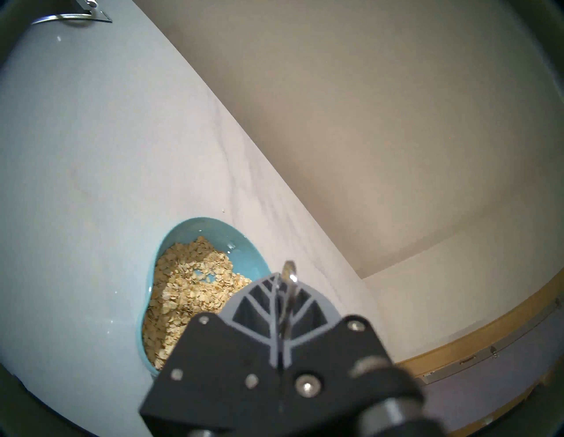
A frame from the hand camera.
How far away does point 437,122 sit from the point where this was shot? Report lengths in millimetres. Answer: 846 mm from the camera.
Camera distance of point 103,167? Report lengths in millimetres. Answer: Approximately 237 mm.
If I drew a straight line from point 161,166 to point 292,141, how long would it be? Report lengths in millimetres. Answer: Somewhere around 690 mm.
